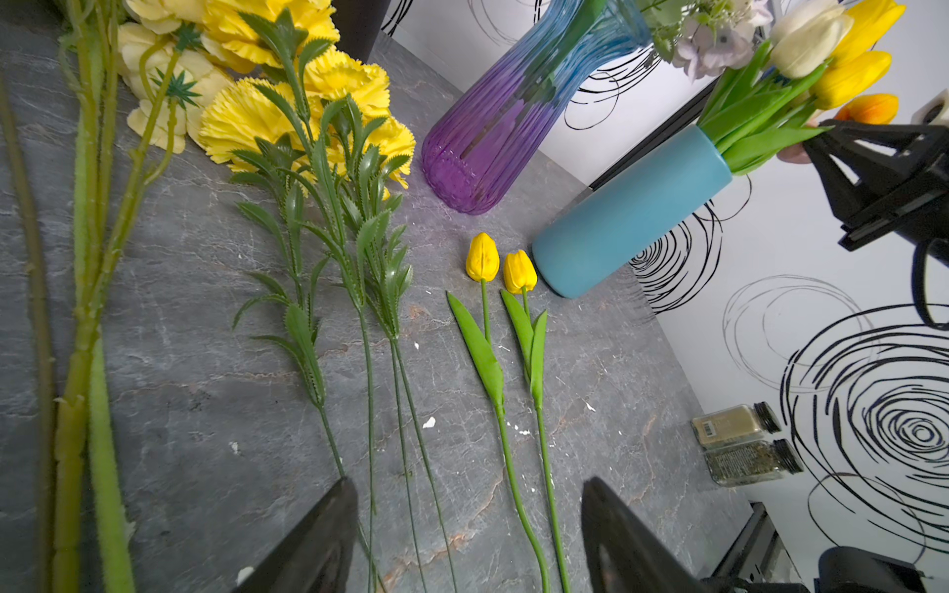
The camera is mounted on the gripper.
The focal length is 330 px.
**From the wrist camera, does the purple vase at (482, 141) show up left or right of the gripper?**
Right

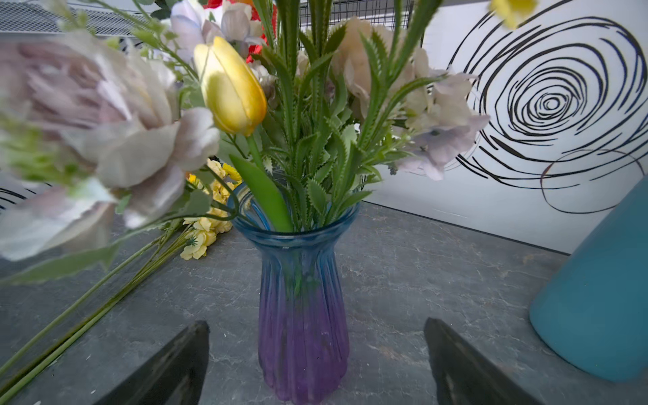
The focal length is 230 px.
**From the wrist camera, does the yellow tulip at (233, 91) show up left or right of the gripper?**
Left

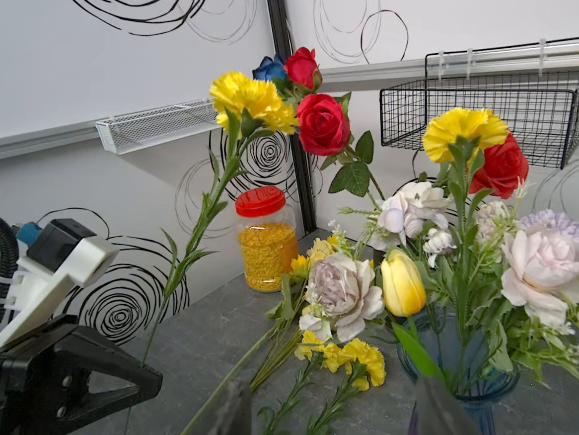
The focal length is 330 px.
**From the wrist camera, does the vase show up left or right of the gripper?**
Right

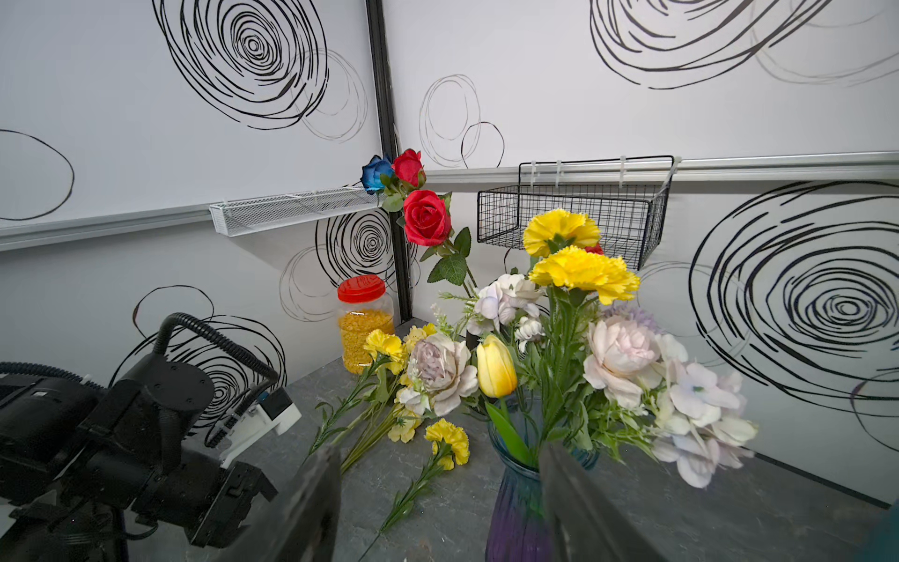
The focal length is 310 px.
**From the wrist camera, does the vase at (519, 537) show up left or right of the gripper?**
Right

